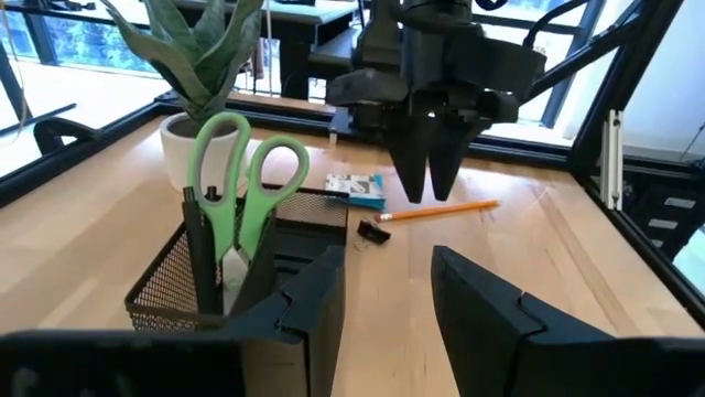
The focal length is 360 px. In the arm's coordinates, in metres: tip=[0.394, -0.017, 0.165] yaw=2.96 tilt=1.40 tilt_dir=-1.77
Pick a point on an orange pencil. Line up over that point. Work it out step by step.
Orange pencil: at (442, 210)
Where the gripper would land: below the picture
Offset right in the picture ≈ 0.118 m
Offset up in the picture ≈ 0.308 m
Picture right, in the arm's axes = (cos(yaw), sin(yaw)) = (cos(2.96), sin(2.96)) = (-0.984, 0.181)
Picture up, in the arm's axes = (-sin(yaw), cos(yaw)) = (-0.181, -0.984)
Move = offset right × picture right + offset up × picture up = 0.118 × (-0.984, 0.181) + 0.308 × (-0.181, -0.984) = (-0.172, -0.282) m
Goal = tip + move = (0.394, -0.017) + (-0.172, -0.282) = (0.222, -0.299) m
Distance to move = √((-0.172)² + (-0.282)²) = 0.330 m
Lined up before moving (within 0.02 m)? 0.330 ≥ 0.02, so no
